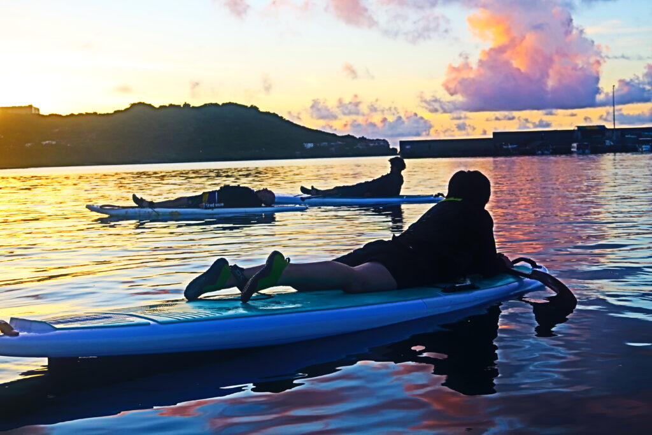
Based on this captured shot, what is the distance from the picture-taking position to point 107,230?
19797mm

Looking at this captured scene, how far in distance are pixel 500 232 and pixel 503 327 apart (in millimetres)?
8626

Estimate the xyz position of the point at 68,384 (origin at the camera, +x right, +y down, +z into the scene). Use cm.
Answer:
(-206, 133, 597)

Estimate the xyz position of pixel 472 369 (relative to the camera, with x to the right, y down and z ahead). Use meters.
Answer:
(1.21, 1.26, 6.16)

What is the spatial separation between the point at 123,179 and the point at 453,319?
64.5 meters

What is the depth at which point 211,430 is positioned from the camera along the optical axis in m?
4.94

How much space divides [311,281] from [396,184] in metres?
16.6

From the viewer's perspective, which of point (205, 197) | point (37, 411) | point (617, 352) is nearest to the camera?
point (37, 411)

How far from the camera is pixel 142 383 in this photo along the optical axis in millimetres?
6012

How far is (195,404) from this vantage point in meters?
5.47

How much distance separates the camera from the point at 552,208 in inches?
845

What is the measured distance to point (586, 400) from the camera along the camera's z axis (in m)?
5.33

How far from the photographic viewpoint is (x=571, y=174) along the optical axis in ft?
154

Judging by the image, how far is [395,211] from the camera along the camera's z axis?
75.6ft

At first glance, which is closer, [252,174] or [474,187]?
[474,187]

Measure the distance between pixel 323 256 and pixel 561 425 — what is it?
8522 mm

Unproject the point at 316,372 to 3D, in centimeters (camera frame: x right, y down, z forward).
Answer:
(-8, 129, 620)

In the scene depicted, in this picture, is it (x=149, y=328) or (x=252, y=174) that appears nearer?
(x=149, y=328)

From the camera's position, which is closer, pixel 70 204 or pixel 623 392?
pixel 623 392

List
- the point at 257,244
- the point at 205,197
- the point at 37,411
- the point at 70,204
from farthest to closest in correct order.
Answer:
the point at 70,204
the point at 205,197
the point at 257,244
the point at 37,411

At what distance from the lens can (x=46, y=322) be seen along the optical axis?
603 cm

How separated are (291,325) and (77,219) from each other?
60.7 ft

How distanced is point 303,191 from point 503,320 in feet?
61.4
